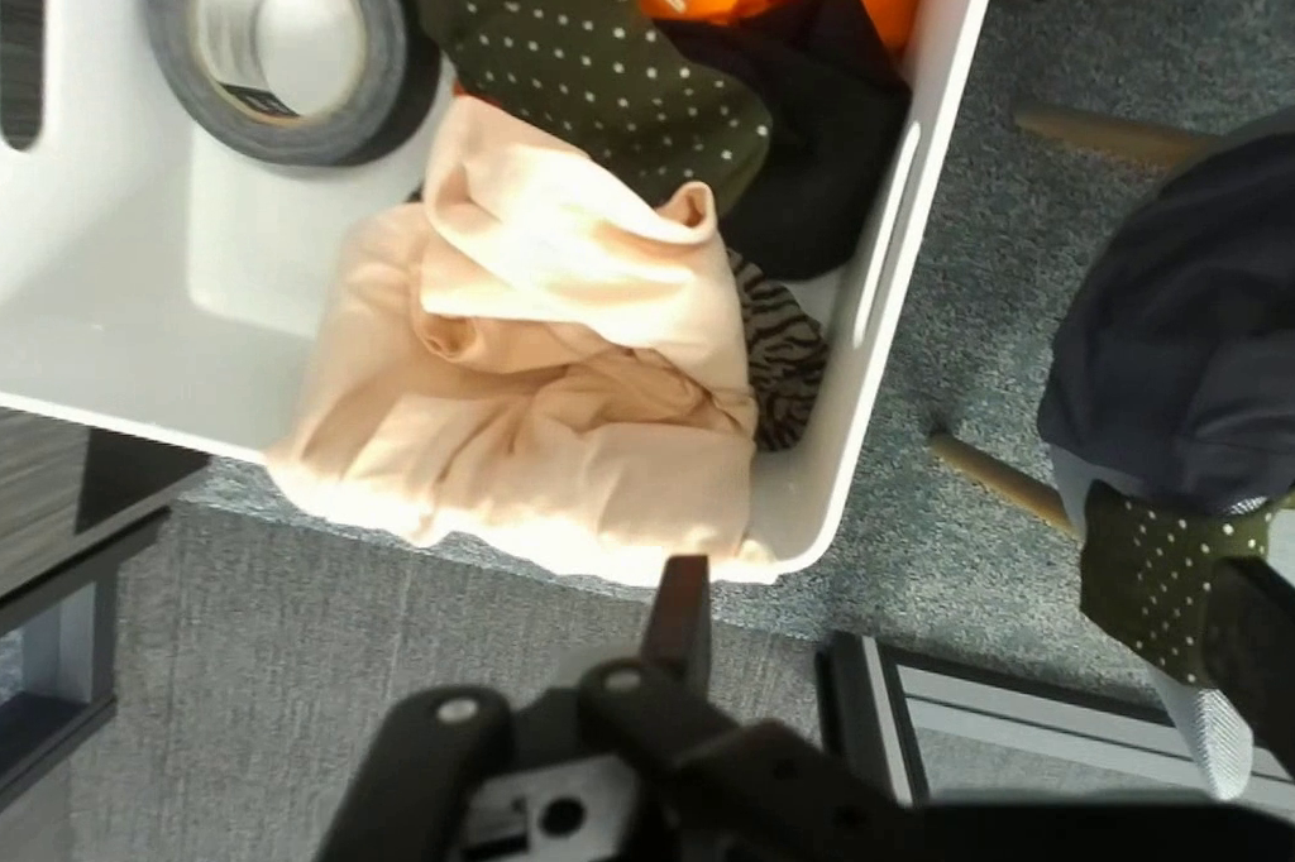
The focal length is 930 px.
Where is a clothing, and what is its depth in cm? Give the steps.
Position in the image: (526, 406)
Endpoints: (337, 285), (752, 443)
Size in the image = √((752 - 337)² + (443 - 285)²) = 444 px
True size ≈ 20.6 cm
Distance from the camera = focal length × true size / size in the image = 930 × 20.6 / 444 = 43.1 cm
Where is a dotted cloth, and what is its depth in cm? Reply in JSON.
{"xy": [1151, 551], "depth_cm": 45.8}
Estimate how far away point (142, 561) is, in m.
1.320
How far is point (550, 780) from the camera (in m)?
0.110
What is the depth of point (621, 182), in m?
0.431
